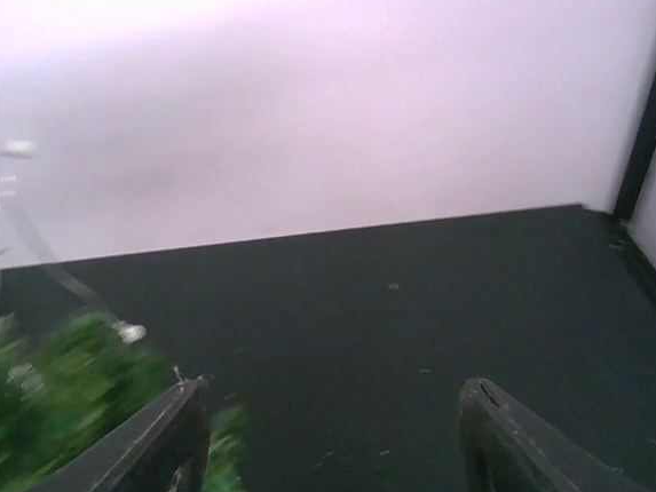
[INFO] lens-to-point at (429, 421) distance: 486 millimeters
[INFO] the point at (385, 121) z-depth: 634 millimeters
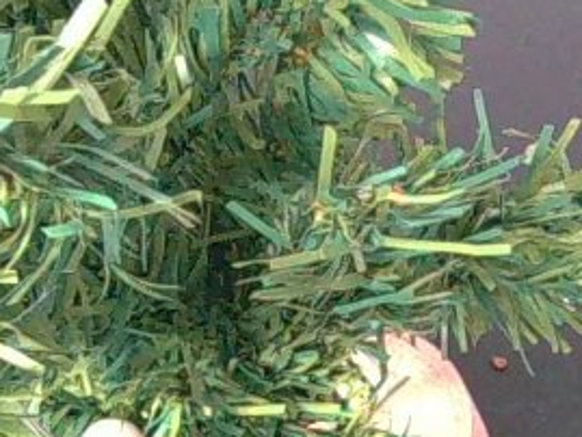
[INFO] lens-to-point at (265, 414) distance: 174 millimeters
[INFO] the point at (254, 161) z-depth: 182 millimeters
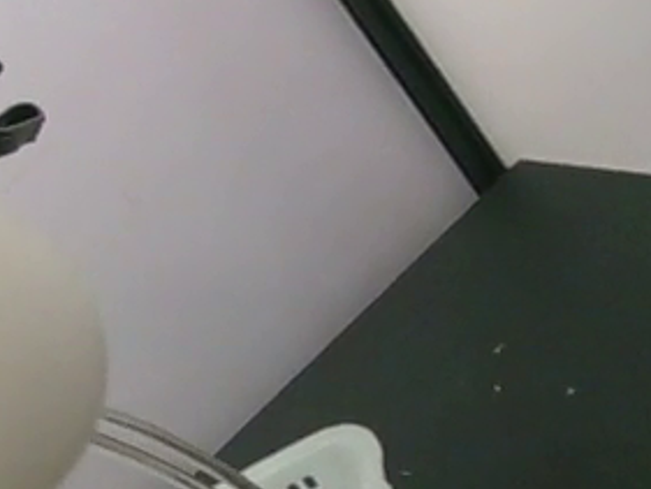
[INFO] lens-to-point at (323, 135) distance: 837 millimeters
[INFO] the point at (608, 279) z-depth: 625 millimeters
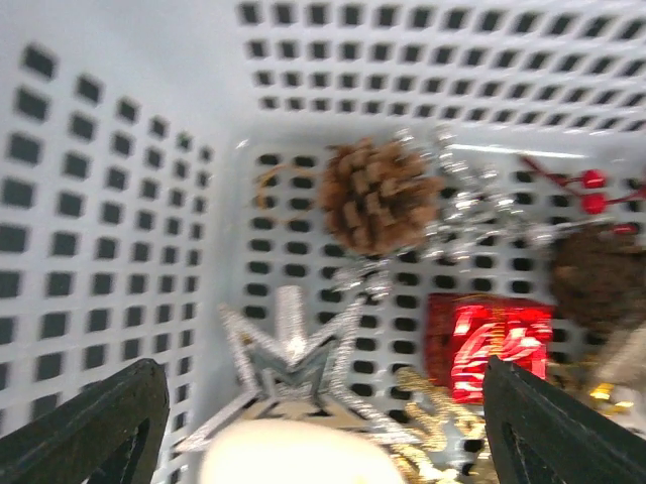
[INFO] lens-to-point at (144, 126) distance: 124 millimeters
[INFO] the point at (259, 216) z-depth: 171 millimeters
